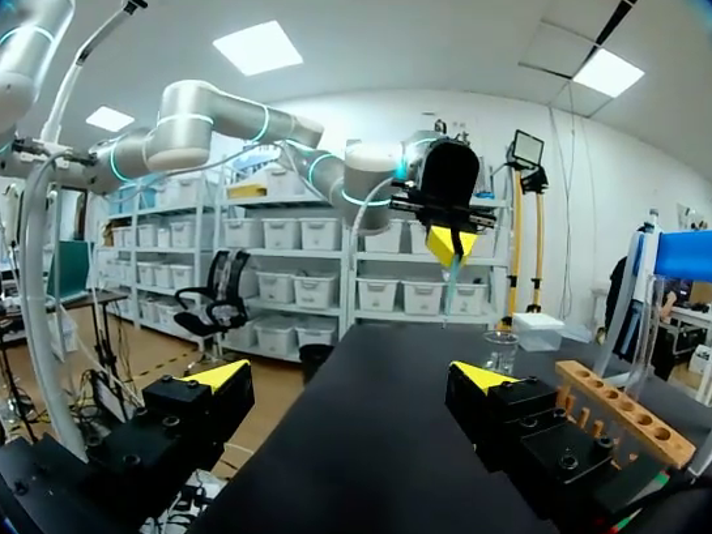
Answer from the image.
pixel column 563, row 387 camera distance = 22.8 cm
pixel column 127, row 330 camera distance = 230.3 cm
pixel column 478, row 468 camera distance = 20.5 cm
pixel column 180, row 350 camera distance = 211.5 cm
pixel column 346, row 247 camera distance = 195.3 cm
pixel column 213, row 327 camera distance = 157.2 cm
